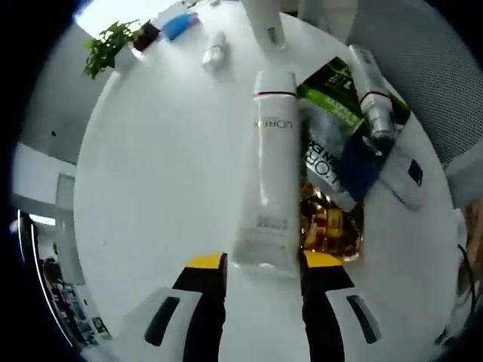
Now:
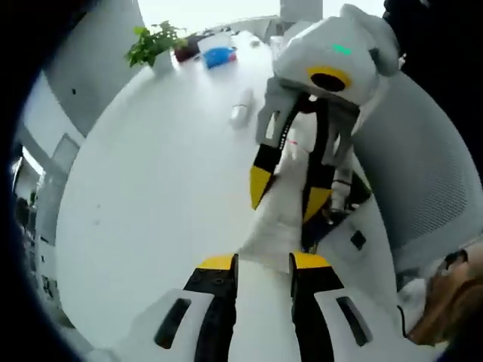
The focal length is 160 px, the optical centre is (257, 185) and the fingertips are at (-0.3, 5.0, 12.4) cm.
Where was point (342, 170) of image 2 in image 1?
[371, 77]
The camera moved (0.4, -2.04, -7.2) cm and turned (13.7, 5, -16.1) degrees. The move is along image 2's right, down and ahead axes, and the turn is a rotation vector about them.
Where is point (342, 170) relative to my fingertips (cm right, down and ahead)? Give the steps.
Match in image 1: (371, 77)
Lens distortion: too large to triangulate
Depth by eye ≈ 19.6 cm
Right of the camera ≈ 11.5 cm
Down from the camera ≈ -2.0 cm
Offset = (right, down, depth) - fingertips = (11.5, -2.0, 19.6) - (-0.3, 5.0, 12.4) = (11.8, -7.0, 7.2) cm
If I closed now, would that point be between the fingertips? no
